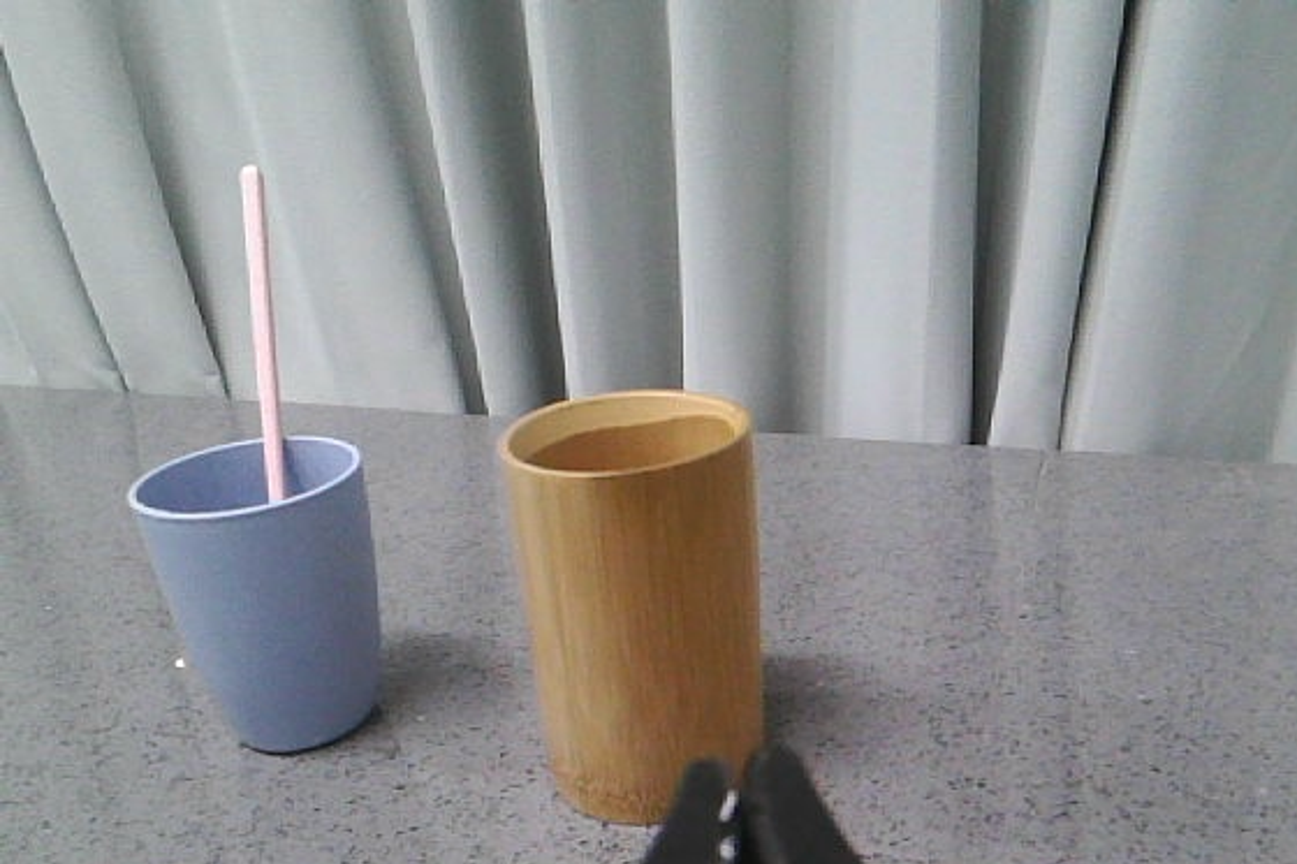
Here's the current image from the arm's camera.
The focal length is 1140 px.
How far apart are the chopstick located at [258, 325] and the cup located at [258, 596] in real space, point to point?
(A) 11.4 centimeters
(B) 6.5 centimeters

A

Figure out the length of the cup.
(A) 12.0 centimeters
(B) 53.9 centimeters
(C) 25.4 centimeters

A

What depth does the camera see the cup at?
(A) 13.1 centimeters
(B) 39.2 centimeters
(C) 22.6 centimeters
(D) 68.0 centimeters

B

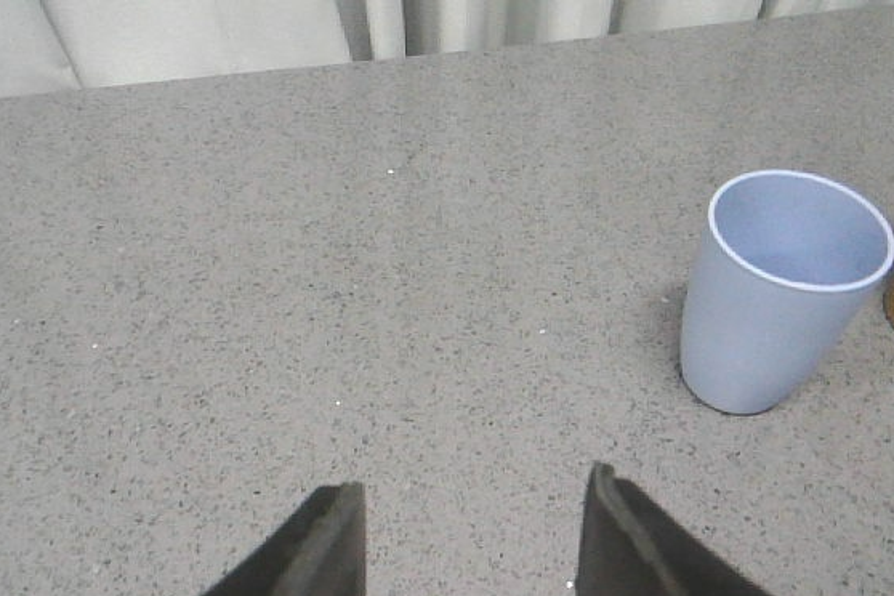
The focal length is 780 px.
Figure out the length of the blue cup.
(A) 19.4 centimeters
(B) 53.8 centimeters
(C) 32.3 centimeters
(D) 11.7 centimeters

D

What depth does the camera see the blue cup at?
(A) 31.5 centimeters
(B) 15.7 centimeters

A

